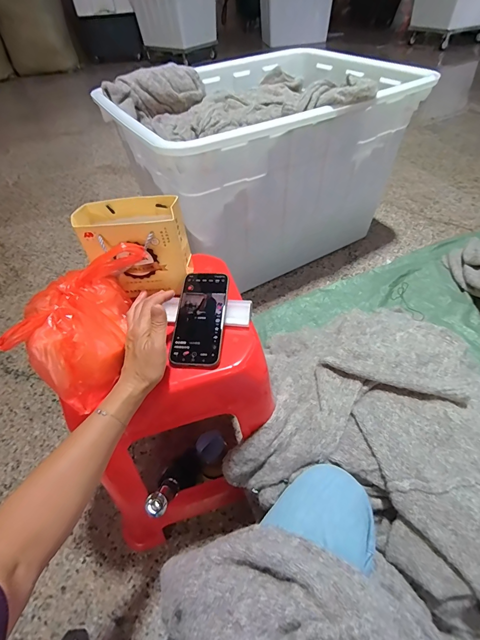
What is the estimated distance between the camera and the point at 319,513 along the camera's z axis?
1.538ft

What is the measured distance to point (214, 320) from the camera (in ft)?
1.66

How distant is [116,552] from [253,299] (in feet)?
2.80

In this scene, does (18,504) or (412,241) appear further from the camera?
(412,241)

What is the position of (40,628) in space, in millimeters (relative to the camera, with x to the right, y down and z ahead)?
(-395, 611, 653)

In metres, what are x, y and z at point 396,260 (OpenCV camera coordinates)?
(0.622, -0.238, 1.313)

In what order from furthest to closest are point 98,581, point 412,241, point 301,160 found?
point 412,241
point 301,160
point 98,581

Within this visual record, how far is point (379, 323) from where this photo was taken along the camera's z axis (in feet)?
2.46

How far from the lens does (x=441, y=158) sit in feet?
5.85

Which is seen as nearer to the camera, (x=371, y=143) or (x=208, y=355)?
(x=208, y=355)

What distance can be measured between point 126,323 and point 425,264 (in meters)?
1.21

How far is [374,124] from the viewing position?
1001 millimetres

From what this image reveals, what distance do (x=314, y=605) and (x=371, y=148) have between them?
1169 millimetres

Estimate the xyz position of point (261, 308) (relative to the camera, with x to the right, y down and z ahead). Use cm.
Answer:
(7.8, -4.3, 120.9)

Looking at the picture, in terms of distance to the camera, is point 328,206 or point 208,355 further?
point 328,206

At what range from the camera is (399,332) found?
2.281 feet

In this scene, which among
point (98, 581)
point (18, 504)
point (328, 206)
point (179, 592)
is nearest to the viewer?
point (18, 504)

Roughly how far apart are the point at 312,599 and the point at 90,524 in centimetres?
62.3

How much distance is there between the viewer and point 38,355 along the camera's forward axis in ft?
1.34

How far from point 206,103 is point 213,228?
63.4cm

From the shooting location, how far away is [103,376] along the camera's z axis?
17.75 inches

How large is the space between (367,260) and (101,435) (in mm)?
1229

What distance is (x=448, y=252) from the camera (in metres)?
1.30
